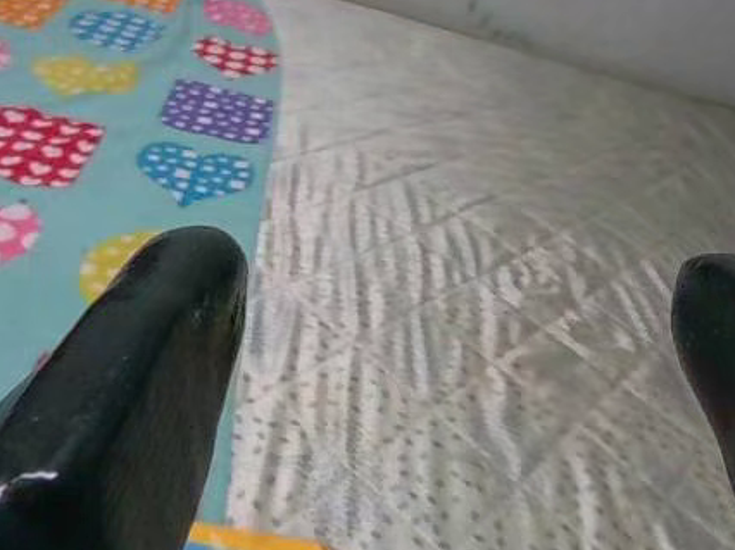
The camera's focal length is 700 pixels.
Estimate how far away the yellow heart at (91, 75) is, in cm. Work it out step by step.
Actual size ≈ 11.5 cm
Endpoints: (37, 75), (138, 75)
Apparent size = 138 − 37 = 101 px
Distance = focal length × actual size ÷ apparent size = 700 × 11.5 ÷ 101 = 79.7 cm
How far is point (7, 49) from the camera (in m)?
0.834
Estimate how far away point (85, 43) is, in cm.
90.4
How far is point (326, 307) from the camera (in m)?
0.651
